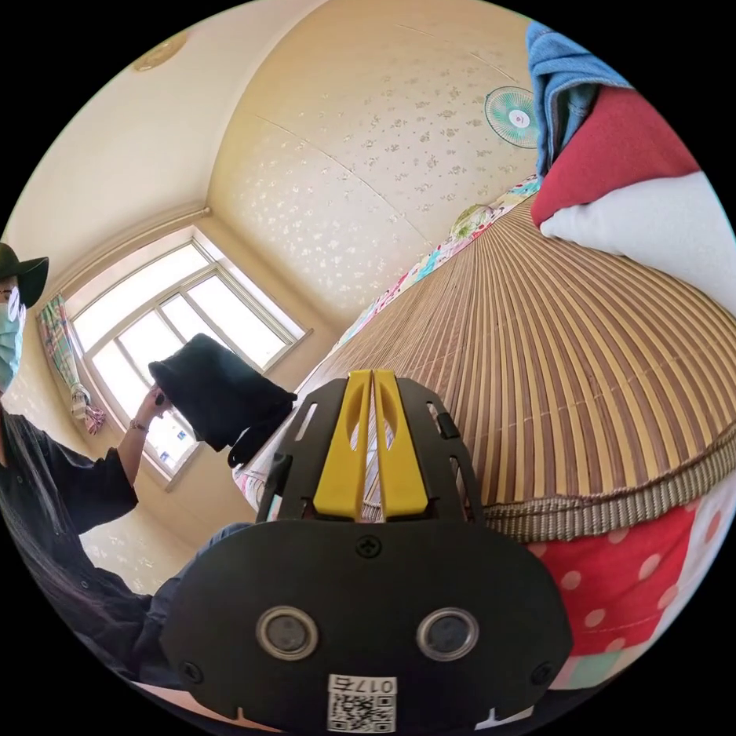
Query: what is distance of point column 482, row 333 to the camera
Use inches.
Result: 7.4 in
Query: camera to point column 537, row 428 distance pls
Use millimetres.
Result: 79 mm
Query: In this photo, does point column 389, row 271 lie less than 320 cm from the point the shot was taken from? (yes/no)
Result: yes
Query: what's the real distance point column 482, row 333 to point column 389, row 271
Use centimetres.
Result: 166.7 cm
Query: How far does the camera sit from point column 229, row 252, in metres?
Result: 1.945 m
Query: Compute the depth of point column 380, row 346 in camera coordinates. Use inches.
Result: 19.3 in
